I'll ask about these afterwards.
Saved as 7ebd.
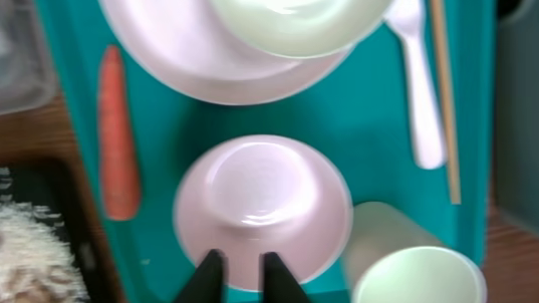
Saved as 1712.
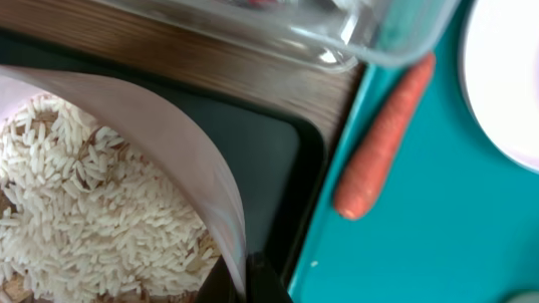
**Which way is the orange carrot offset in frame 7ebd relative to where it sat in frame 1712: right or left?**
left

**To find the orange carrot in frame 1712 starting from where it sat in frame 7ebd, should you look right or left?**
right

